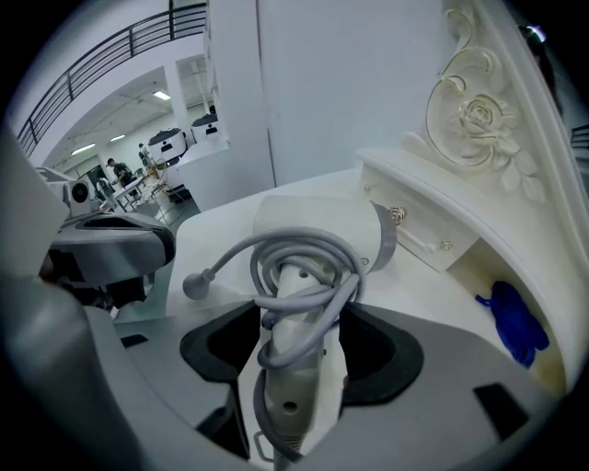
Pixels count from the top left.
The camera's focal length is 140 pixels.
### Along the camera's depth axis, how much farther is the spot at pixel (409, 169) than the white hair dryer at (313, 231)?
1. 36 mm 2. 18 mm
1.

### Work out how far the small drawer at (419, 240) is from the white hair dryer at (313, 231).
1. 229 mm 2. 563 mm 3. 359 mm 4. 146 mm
4.

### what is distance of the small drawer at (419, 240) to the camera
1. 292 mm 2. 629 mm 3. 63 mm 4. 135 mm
4.

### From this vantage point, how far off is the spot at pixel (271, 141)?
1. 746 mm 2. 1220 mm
1.

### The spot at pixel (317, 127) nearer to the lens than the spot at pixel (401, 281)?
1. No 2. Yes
1.

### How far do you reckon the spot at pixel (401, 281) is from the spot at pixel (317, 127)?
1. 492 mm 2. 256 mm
1.

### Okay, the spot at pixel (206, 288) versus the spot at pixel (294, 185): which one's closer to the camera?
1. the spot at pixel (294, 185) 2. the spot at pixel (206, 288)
2.

